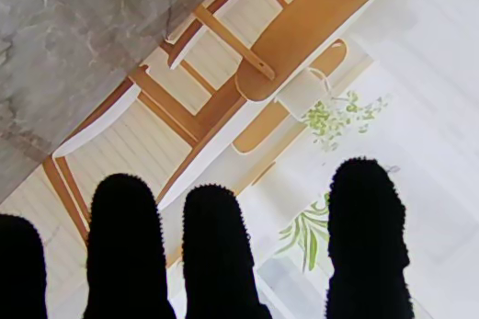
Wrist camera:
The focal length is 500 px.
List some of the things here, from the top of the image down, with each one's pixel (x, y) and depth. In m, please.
white pot: [311, 85], 0.493 m
green potted plant: [328, 120], 0.485 m
wooden chair: [141, 129], 0.547 m
green potted plant: [308, 232], 0.485 m

